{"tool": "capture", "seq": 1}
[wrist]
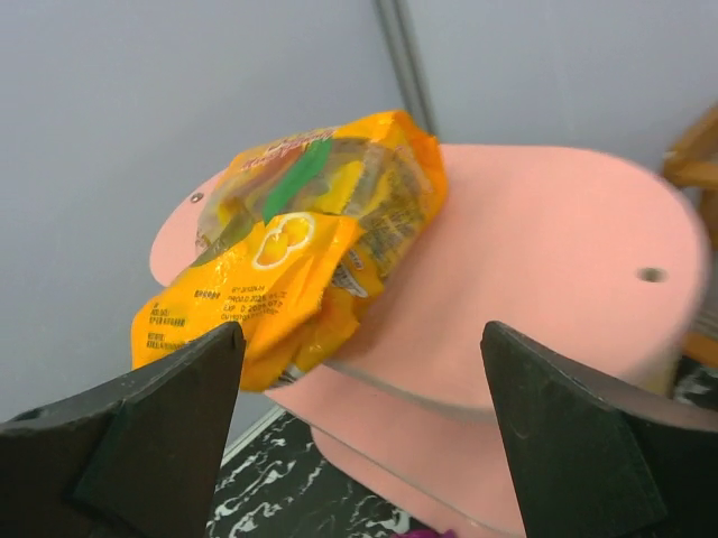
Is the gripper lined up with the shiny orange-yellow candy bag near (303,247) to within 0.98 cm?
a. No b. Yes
a
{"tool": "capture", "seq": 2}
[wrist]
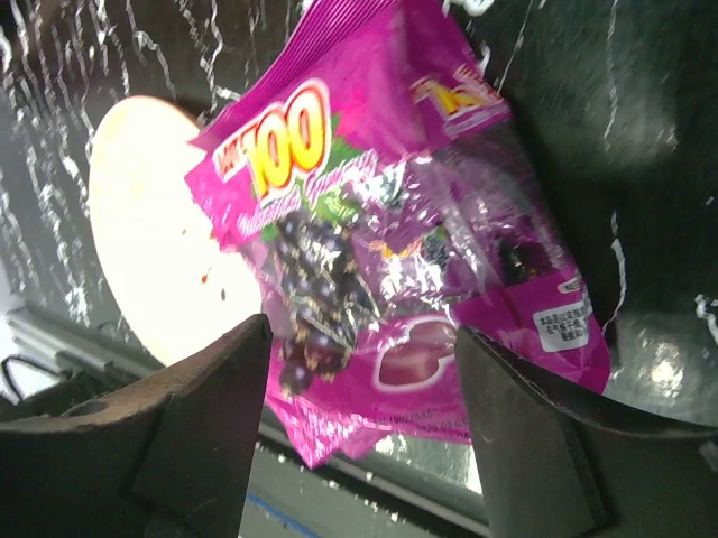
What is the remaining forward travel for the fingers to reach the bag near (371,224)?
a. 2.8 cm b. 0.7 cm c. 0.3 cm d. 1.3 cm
a
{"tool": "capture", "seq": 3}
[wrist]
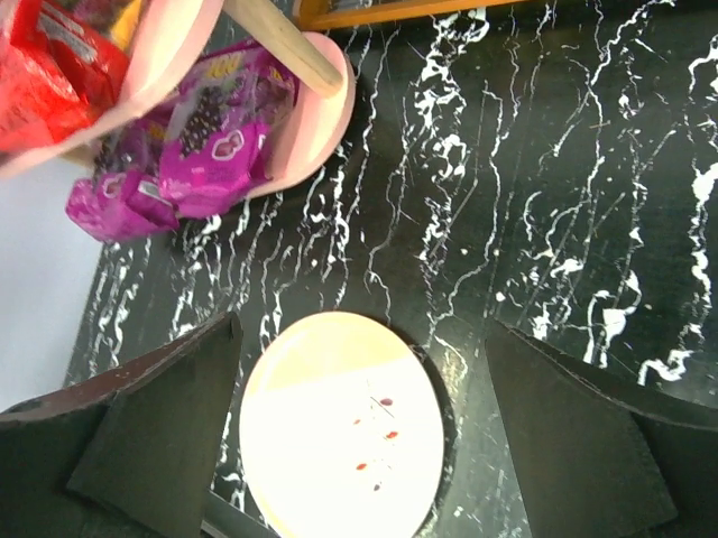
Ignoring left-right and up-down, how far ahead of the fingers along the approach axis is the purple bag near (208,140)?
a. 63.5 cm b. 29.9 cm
b
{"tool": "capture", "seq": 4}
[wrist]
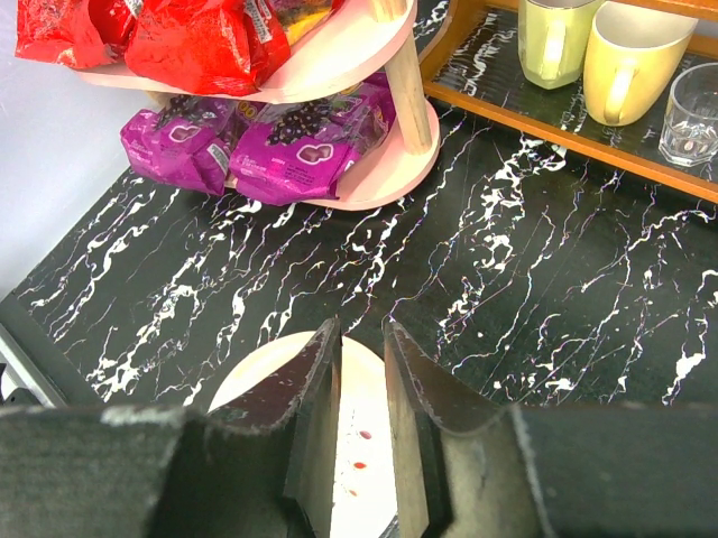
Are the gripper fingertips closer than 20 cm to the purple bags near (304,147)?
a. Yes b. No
b
